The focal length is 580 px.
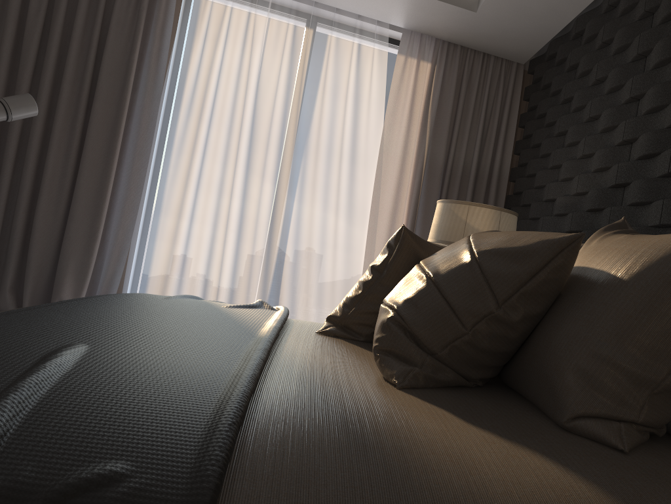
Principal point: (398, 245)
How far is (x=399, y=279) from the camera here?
5.64 feet

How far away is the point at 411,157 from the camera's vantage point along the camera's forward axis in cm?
405

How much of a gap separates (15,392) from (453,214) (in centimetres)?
229

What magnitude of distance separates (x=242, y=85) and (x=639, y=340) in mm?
3243

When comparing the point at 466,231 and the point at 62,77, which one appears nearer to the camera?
the point at 466,231

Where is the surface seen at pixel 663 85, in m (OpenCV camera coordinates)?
(1.08, -0.65, 2.34)

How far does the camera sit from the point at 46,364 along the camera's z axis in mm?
859

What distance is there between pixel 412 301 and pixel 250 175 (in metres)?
2.69

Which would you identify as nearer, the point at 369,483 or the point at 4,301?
the point at 369,483

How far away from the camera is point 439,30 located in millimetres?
3972

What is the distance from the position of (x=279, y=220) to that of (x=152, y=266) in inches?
33.1

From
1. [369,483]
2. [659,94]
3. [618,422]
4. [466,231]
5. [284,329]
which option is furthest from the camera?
[466,231]

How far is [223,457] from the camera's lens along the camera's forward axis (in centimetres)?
71

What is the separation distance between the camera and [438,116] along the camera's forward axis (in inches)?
164

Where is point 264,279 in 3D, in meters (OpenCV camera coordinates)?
(-0.90, 0.22, 3.86)

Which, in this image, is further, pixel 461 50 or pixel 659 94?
pixel 461 50

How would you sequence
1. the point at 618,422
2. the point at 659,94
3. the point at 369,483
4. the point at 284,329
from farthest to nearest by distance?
the point at 659,94 > the point at 284,329 > the point at 618,422 > the point at 369,483

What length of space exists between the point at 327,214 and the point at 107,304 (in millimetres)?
2401

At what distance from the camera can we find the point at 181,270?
372 centimetres

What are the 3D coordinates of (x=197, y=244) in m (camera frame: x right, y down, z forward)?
(-1.29, -0.01, 3.71)

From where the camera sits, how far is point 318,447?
82cm

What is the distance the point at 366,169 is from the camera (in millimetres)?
4024

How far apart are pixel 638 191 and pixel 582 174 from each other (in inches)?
23.6
